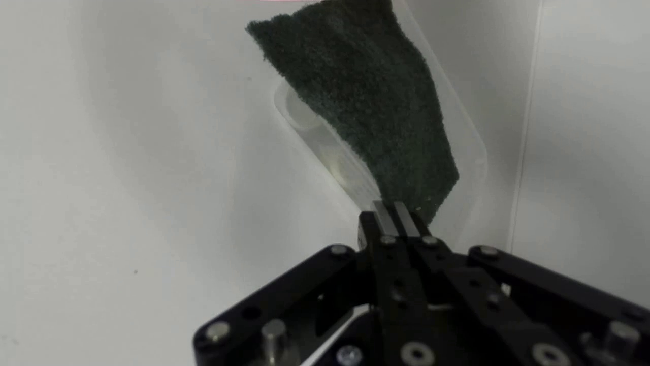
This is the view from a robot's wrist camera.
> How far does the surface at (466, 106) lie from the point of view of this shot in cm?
41.5 centimeters
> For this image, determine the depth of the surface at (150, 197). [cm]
19.0 centimeters
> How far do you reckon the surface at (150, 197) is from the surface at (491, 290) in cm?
16.3 centimeters
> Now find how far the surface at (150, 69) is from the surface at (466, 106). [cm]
33.3 centimeters
